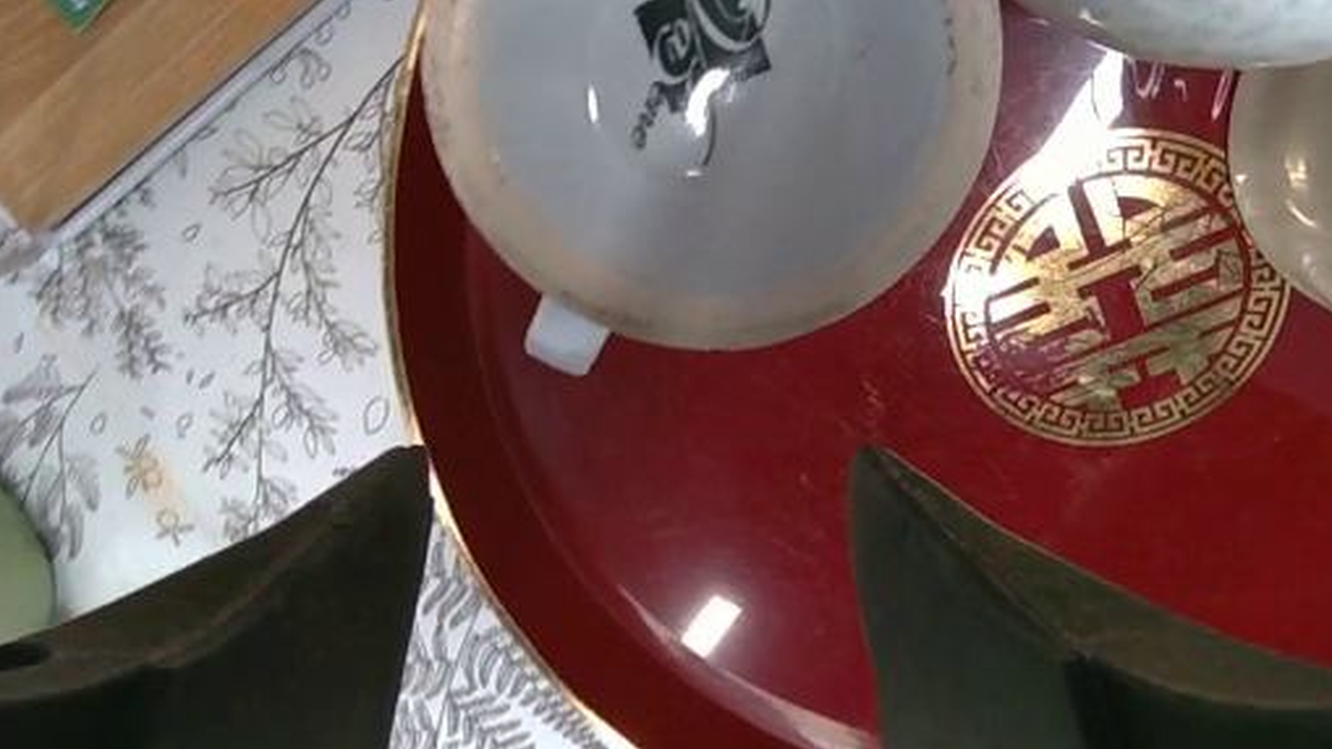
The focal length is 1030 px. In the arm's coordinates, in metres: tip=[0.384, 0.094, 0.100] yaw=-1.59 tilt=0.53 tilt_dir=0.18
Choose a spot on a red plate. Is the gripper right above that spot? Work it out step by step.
Red plate: at (1097, 365)
Going straight down, the gripper lands at: (688, 296)
Offset right in the image ≈ 0.089 m
Offset up in the image ≈ -0.012 m
Image right, in the arm's axes = (cos(yaw), sin(yaw)) = (cos(-1.59), sin(-1.59)) = (-0.019, -1.000)
Image up, in the arm's axes = (-sin(yaw), cos(yaw)) = (1.000, -0.019)
Move = offset right × image right + offset up × image up = 0.089 × (-0.019, -1.000) + (-0.012) × (1.000, -0.019) = (-0.014, -0.089) m
Goal = tip + move = (0.384, 0.094) + (-0.014, -0.089) = (0.370, 0.005) m
Length of the move = √((-0.014)² + (-0.089)²) = 0.090 m
Lined up (within 0.02 m)? 0.090 ≥ 0.02, so no
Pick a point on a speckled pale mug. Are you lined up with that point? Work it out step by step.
Speckled pale mug: at (713, 56)
Going straight down, the gripper lands at: (688, 296)
Offset right in the image ≈ 0.010 m
Offset up in the image ≈ 0.059 m
Image right, in the arm's axes = (cos(yaw), sin(yaw)) = (cos(-1.59), sin(-1.59)) = (-0.019, -1.000)
Image up, in the arm's axes = (-sin(yaw), cos(yaw)) = (1.000, -0.019)
Move = offset right × image right + offset up × image up = 0.010 × (-0.019, -1.000) + 0.059 × (1.000, -0.019) = (0.059, -0.011) m
Goal = tip + move = (0.384, 0.094) + (0.059, -0.011) = (0.443, 0.083) m
Length of the move = √(0.059² + (-0.011)²) = 0.060 m
Lined up (within 0.02 m)? 0.060 ≥ 0.02, so no
